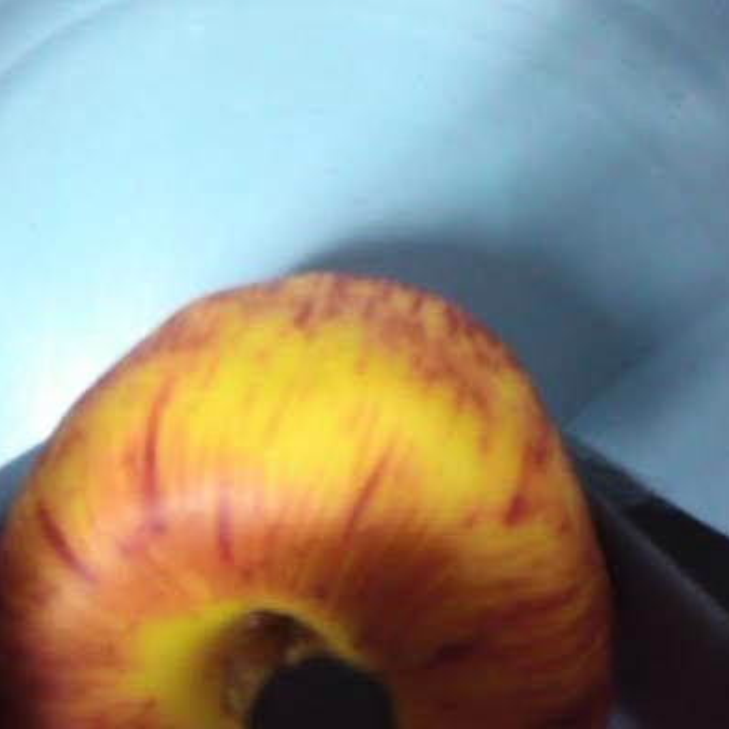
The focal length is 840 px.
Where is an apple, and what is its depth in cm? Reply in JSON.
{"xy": [294, 488], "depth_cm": 7.2}
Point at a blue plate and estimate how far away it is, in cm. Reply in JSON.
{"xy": [255, 77], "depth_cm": 13.6}
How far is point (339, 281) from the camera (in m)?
0.091
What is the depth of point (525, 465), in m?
0.078
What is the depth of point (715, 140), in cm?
12.6
